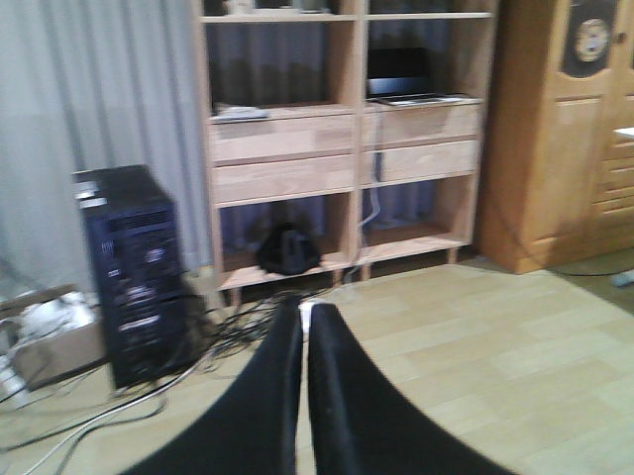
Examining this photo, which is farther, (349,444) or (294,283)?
(294,283)

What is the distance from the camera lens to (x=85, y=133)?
1977 mm

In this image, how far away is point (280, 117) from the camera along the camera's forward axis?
1.771m

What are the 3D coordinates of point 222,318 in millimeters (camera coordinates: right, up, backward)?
(-321, -393, -1908)

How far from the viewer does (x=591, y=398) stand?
144.7 centimetres

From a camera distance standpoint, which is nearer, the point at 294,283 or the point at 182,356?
the point at 182,356

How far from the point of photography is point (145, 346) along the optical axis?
1.526m

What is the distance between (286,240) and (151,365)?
697 millimetres

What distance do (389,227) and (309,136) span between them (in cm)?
82.6

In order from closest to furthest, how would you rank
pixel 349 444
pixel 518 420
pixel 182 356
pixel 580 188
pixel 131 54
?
pixel 349 444 < pixel 518 420 < pixel 182 356 < pixel 131 54 < pixel 580 188

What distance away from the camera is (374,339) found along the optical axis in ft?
5.748

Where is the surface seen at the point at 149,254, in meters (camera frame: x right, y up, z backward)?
(-0.457, -0.111, -1.441)

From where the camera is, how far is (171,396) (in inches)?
59.36

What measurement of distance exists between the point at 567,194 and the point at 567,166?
0.129m

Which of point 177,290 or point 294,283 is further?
point 294,283

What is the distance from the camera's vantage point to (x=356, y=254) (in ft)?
6.863

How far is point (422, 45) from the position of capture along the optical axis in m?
2.254

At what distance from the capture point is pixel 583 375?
5.074 feet

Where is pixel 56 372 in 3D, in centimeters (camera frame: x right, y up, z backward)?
(-78.6, -49.4, -157.1)

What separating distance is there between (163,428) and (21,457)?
1.191 ft

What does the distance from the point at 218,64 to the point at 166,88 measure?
0.808ft

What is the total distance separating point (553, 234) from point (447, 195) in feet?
1.592

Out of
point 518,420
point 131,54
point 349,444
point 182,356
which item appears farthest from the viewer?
point 131,54
